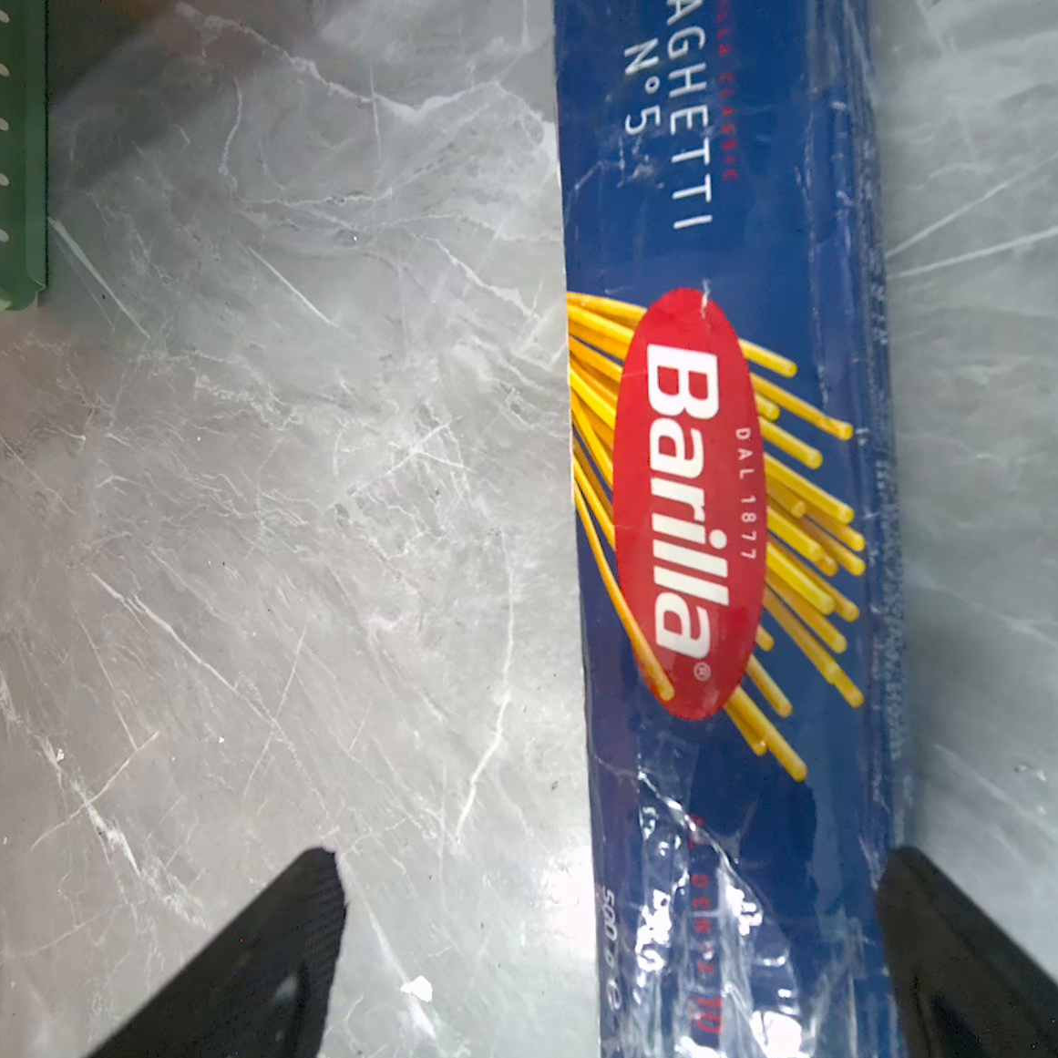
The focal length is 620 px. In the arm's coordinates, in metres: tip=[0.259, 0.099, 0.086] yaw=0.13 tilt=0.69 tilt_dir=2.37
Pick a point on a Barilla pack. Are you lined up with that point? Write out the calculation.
Barilla pack: pixel (727, 347)
Going straight down, the gripper lands at: (684, 808)
Offset right in the image ~ 0.009 m
Offset up in the image ~ 0.088 m
Image right, in the arm's axes = (cos(yaw), sin(yaw)) = (cos(0.13), sin(0.13)) = (0.992, 0.130)
Image up, in the arm's axes = (-sin(yaw), cos(yaw)) = (-0.130, 0.992)
Move = offset right * image right + offset up * image up = 0.009 * (0.992, 0.130) + 0.088 * (-0.130, 0.992) = (-0.003, 0.088) m
Target = tip + move = (0.259, 0.099) + (-0.003, 0.088) = (0.256, 0.187) m
Length of the move = sqrt((-0.003)**2 + 0.088**2) = 0.088 m
Lined up (within 0.02 m)? 0.088 >= 0.02, so no
